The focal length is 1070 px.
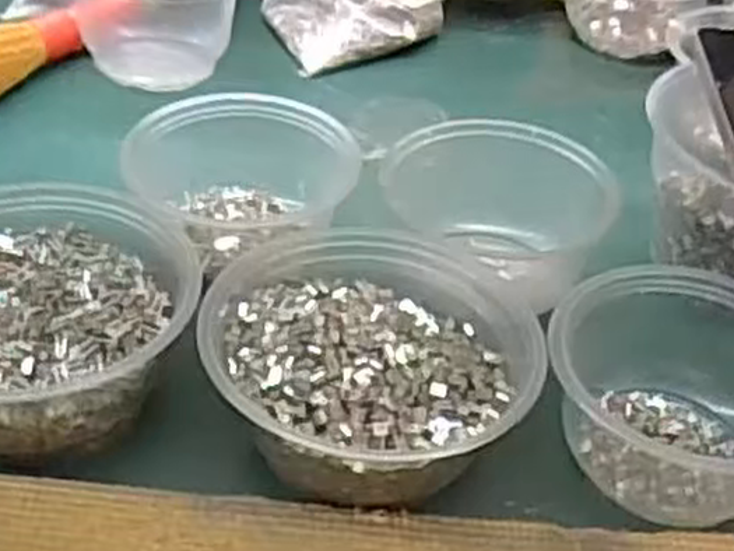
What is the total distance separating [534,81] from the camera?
0.72 metres

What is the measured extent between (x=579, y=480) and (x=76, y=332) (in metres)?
0.21

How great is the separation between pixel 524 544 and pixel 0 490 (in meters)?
0.20

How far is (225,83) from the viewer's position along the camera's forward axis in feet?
2.26

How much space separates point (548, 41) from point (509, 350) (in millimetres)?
378

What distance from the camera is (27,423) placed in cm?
40.9

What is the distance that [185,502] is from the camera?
41.9 centimetres

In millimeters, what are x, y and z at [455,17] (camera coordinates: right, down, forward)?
(64, -189, 788)

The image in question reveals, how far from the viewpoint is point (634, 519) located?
0.44m

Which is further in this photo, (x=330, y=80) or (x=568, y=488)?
(x=330, y=80)

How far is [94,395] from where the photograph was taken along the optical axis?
0.42 m

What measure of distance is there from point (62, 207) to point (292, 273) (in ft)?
0.37

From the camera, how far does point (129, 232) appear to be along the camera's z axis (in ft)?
1.57

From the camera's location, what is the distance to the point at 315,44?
0.71 m

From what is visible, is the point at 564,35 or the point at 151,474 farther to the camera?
the point at 564,35

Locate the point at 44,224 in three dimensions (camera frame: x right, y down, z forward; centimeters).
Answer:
(-14.4, -2.3, 47.7)

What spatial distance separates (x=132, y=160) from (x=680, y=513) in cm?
29.4

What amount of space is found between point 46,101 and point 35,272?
230 mm

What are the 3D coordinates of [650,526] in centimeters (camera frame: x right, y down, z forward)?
(11.4, 10.1, 43.6)

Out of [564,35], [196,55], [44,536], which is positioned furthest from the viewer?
[564,35]

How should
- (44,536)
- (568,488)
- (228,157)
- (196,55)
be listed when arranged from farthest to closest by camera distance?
(196,55) → (228,157) → (568,488) → (44,536)

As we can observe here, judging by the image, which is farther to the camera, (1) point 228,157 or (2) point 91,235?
(1) point 228,157

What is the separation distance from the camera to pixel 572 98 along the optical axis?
0.70m
